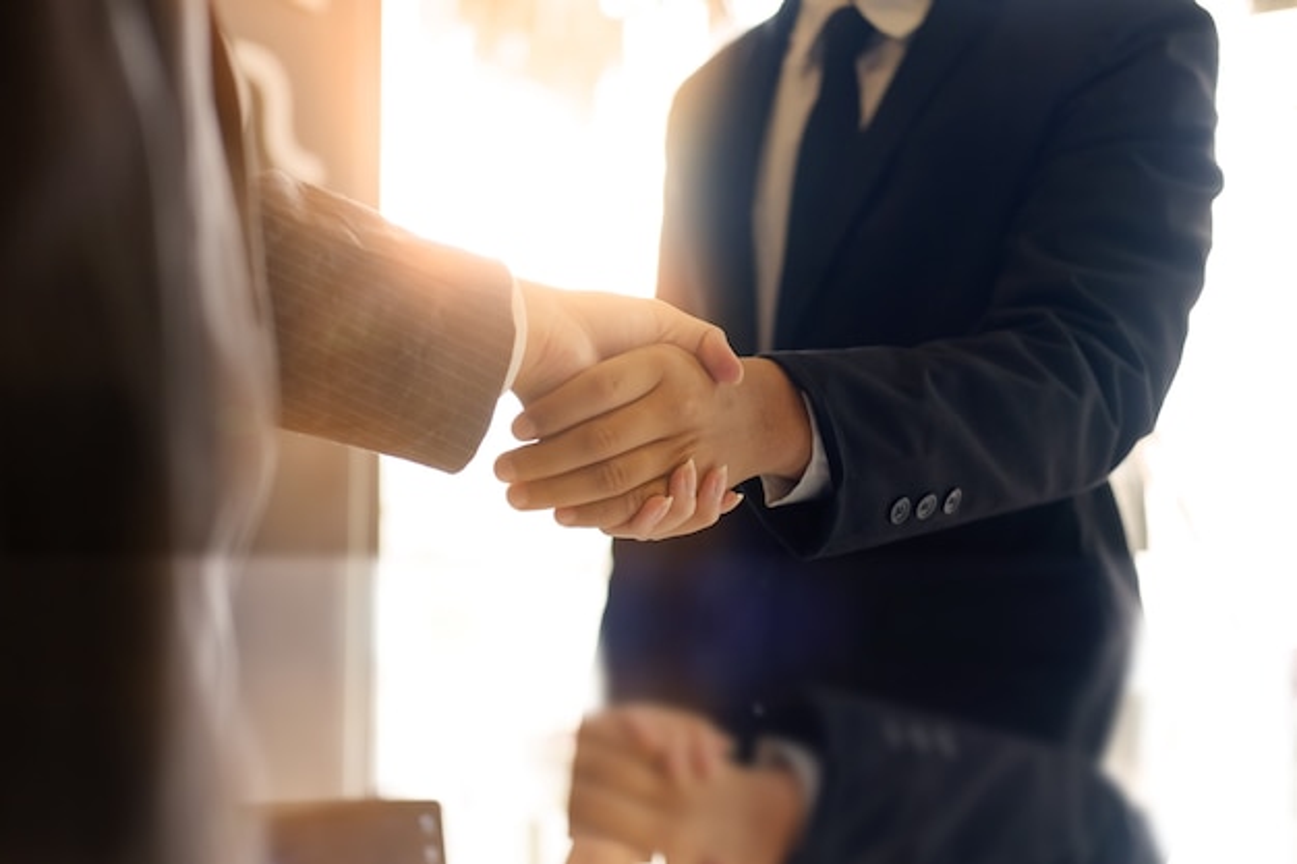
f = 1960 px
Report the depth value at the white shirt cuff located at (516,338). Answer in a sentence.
In camera coordinates, the white shirt cuff located at (516,338) has a depth of 112.6 centimeters.
